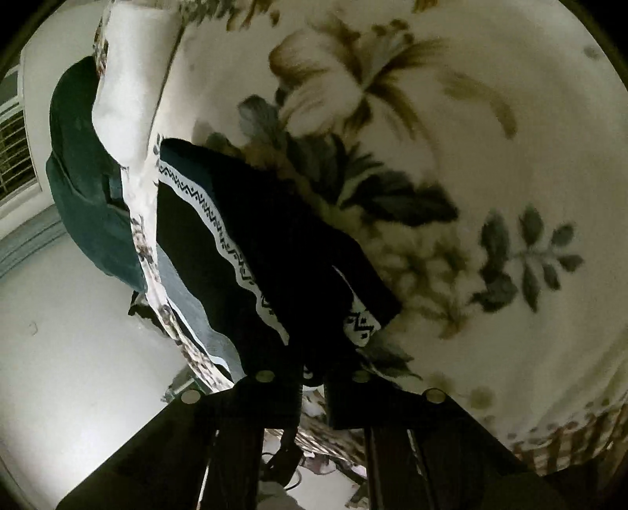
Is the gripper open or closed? Slightly open.
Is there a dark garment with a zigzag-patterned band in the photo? Yes, there is.
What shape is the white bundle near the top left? It is a long, rounded roll, roughly like a cylinder.
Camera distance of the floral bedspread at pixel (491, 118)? ~6.5 cm.
